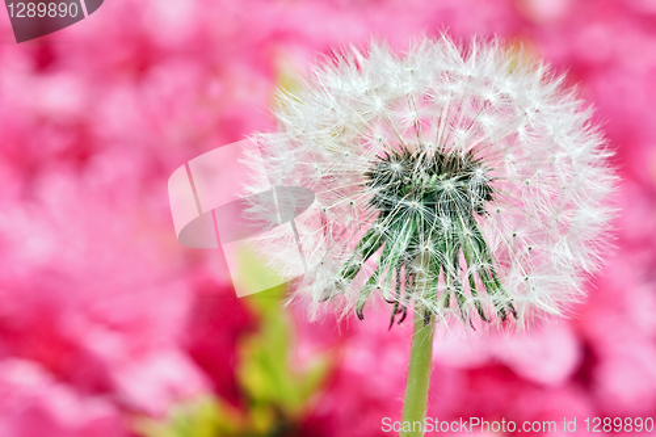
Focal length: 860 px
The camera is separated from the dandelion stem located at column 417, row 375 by 105 millimeters.
